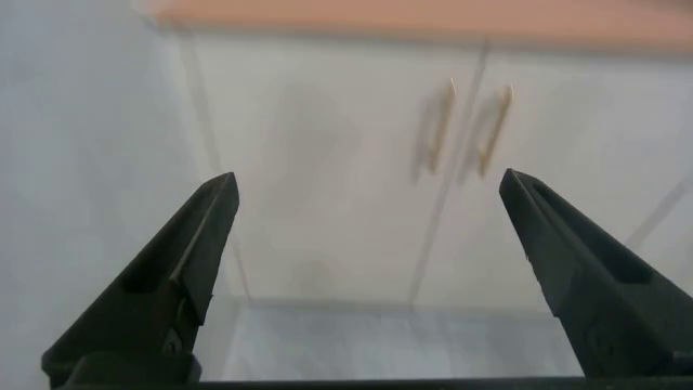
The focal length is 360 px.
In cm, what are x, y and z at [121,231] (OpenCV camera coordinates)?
(-28.3, 3.8, 44.7)

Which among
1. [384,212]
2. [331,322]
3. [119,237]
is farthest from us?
[331,322]

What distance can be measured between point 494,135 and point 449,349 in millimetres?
617

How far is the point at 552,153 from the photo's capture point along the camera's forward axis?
602 millimetres

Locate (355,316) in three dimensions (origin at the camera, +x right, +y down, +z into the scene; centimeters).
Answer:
(3.4, 32.4, 98.9)

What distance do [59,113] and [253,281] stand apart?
0.565 metres

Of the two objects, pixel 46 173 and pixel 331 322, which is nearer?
pixel 46 173

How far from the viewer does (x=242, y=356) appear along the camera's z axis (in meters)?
0.890

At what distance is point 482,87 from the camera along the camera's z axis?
525 millimetres

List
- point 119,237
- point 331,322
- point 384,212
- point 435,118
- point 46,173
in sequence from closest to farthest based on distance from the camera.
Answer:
1. point 46,173
2. point 119,237
3. point 435,118
4. point 384,212
5. point 331,322

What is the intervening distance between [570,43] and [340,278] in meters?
0.628

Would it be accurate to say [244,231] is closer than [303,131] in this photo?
No

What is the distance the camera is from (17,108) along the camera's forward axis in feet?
1.023

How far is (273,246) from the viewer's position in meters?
0.760

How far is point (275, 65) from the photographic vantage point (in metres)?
0.507

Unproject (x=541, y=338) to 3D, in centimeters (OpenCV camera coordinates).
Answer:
(55.3, 38.2, 97.1)

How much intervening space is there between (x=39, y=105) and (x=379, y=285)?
2.337ft

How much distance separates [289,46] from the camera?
0.489 meters

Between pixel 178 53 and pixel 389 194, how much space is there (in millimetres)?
413

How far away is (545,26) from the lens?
1.564ft

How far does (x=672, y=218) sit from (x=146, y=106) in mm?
997

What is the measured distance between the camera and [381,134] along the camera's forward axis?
1.902 feet

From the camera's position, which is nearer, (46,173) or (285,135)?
(46,173)
